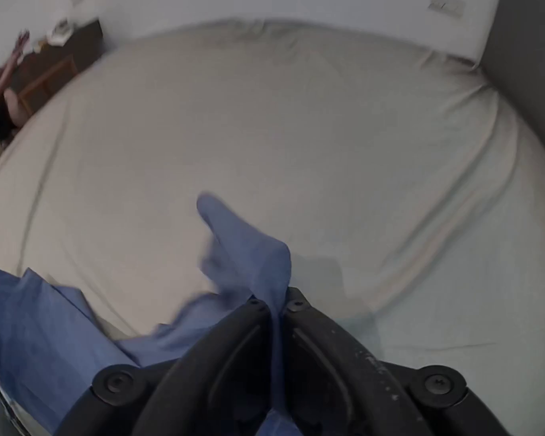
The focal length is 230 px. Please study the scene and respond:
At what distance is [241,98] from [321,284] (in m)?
0.37

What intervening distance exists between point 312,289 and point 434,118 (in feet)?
1.40

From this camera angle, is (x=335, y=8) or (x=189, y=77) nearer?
(x=189, y=77)

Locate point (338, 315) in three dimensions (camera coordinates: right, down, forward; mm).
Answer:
(63, 97, 206)

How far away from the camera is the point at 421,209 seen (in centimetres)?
25.6

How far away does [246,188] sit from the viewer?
0.949 feet

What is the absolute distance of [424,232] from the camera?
0.789ft

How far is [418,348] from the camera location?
0.585 ft

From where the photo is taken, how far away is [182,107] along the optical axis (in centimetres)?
40.3

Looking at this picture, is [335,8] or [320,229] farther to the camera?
[335,8]

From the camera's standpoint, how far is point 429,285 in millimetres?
210

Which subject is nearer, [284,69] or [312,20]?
[284,69]

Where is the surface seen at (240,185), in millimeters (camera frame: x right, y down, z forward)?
(-42, -42, 292)

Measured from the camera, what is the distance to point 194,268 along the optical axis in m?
0.24

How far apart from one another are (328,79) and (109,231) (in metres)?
0.52

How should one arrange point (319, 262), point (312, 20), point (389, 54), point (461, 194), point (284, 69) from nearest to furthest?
point (319, 262) → point (461, 194) → point (284, 69) → point (389, 54) → point (312, 20)

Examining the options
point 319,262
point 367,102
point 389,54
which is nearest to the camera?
point 319,262

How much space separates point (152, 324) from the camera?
206mm

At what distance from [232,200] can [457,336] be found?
318 mm

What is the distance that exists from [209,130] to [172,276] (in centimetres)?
24.5

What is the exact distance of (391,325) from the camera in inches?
7.68

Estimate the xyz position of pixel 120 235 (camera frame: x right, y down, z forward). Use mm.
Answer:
(-203, 29, 260)

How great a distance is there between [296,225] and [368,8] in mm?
1045
